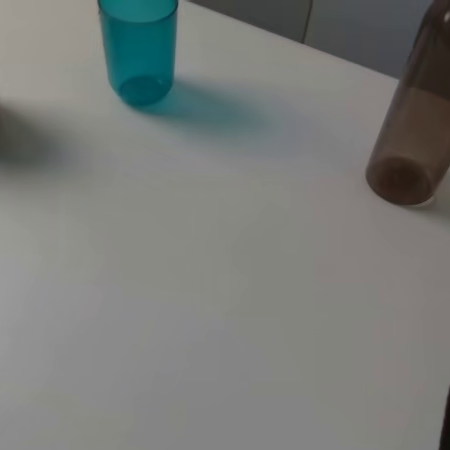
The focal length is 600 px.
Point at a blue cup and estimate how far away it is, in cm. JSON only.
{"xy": [137, 48], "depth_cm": 52.1}
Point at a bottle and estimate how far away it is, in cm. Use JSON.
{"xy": [425, 111], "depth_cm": 43.5}
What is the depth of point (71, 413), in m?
0.40
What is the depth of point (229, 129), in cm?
56.4
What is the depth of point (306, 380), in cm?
42.6
